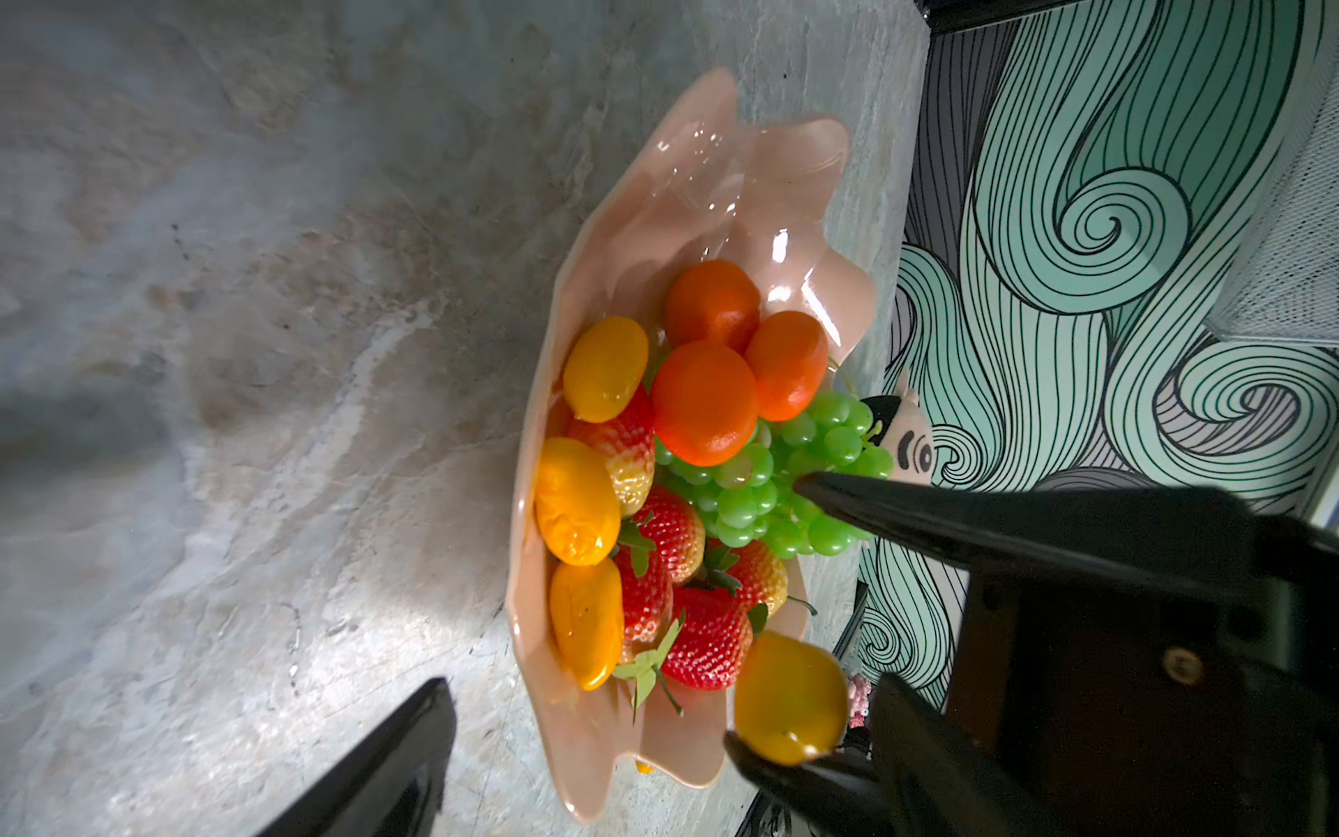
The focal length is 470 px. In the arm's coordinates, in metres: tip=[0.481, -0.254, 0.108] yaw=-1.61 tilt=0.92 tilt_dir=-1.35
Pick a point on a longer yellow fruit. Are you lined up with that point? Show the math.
Longer yellow fruit: pixel (583, 591)
Spot straight below the gripper: (524, 605)
Offset right in the image ≈ 0.023 m
Offset up in the image ≈ -0.009 m (as if seen from straight overhead; perspective puts the point's pixel above the landing spot)
Image right, in the arm's axes = (cos(yaw), sin(yaw)) = (cos(-1.61), sin(-1.61)) = (-0.039, -0.999)
Image up, in the arm's axes = (-sin(yaw), cos(yaw)) = (0.999, -0.039)
Move = offset right * image right + offset up * image up = 0.023 * (-0.039, -0.999) + (-0.009) * (0.999, -0.039) = (-0.010, -0.023) m
Target = tip + move = (0.481, -0.254) + (-0.010, -0.023) = (0.471, -0.277) m
Length of the move = sqrt((-0.010)^2 + (-0.023)^2) = 0.025 m
Lined up (within 0.02 m)? 0.025 >= 0.02, so no
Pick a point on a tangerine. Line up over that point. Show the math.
Tangerine: pixel (704, 399)
Spot straight below the gripper: (524, 605)
Offset right in the image ≈ 0.077 m
Offset up in the image ≈ 0.039 m
Image right, in the arm's axes = (cos(yaw), sin(yaw)) = (cos(-1.61), sin(-1.61)) = (-0.039, -0.999)
Image up, in the arm's axes = (-sin(yaw), cos(yaw)) = (0.999, -0.039)
Move = offset right * image right + offset up * image up = 0.077 * (-0.039, -0.999) + 0.039 * (0.999, -0.039) = (0.036, -0.078) m
Target = tip + move = (0.481, -0.254) + (0.036, -0.078) = (0.517, -0.332) m
Length of the move = sqrt(0.036^2 + (-0.078)^2) = 0.086 m
Lined up before the move (within 0.02 m)? 0.086 >= 0.02, so no
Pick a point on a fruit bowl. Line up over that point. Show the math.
Fruit bowl: pixel (722, 190)
Spot straight below the gripper: (524, 605)
Offset right in the image ≈ 0.104 m
Offset up in the image ≈ 0.109 m
Image right, in the arm's axes = (cos(yaw), sin(yaw)) = (cos(-1.61), sin(-1.61)) = (-0.039, -0.999)
Image up, in the arm's axes = (-sin(yaw), cos(yaw)) = (0.999, -0.039)
Move = offset right * image right + offset up * image up = 0.104 * (-0.039, -0.999) + 0.109 * (0.999, -0.039) = (0.105, -0.108) m
Target = tip + move = (0.481, -0.254) + (0.105, -0.108) = (0.586, -0.362) m
Length of the move = sqrt(0.105^2 + (-0.108)^2) = 0.151 m
Lined up before the move (within 0.02 m)? 0.151 >= 0.02, so no
